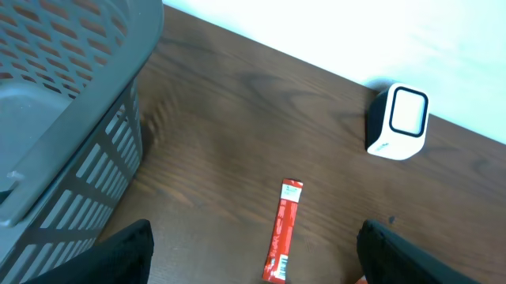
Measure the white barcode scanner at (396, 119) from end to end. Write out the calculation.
Actual size ~ 13.9 cm
Endpoints: (392, 158), (401, 84)
Size in pixels = sqrt((401 - 392)**2 + (158 - 84)**2) = 75 px
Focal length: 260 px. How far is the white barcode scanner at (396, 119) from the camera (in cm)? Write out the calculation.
Depth = focal length * actual size / size in pixels = 260 * 13.9 / 75 = 48.2 cm
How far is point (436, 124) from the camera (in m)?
0.569
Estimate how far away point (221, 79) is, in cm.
48.0
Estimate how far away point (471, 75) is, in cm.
46.8
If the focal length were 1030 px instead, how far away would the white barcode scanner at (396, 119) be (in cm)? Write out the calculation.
Depth = focal length * actual size / size in pixels = 1030 * 13.9 / 75 = 190.9 cm
